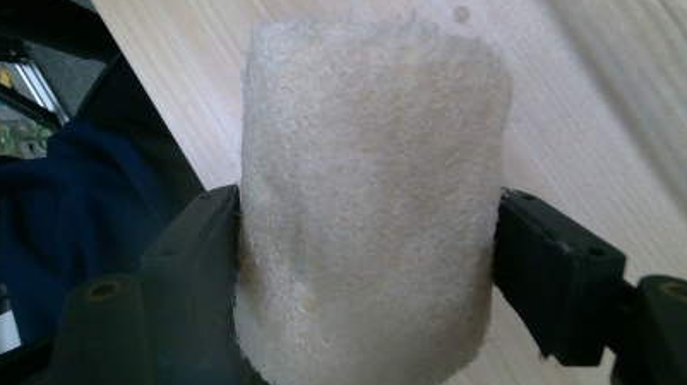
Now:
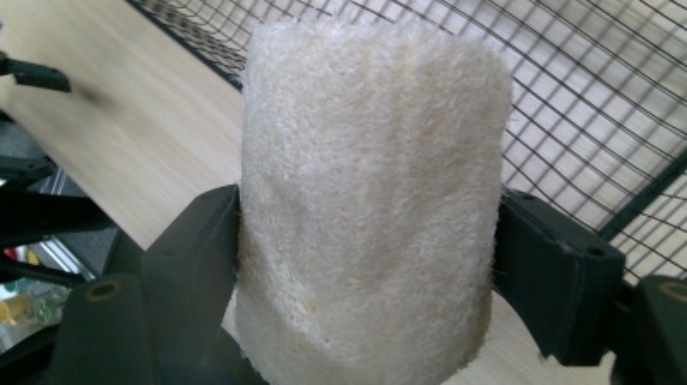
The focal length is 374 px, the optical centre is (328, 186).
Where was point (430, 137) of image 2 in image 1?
moved
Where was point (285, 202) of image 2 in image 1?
moved
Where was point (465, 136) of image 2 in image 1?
moved
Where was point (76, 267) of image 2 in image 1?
[51, 104]
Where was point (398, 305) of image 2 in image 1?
moved
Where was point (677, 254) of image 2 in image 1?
out of view
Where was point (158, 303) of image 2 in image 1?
on the gripper
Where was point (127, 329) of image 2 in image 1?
on the gripper
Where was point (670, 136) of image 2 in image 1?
out of view
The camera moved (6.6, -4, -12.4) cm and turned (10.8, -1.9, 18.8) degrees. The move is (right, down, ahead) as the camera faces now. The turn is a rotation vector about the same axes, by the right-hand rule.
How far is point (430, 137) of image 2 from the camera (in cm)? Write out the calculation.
Same point in image 1: it moved, so can't triangulate
Depth ≈ 6.7 cm
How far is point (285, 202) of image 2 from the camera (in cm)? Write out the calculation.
Same point in image 1: it moved, so can't triangulate
Depth ≈ 7.4 cm
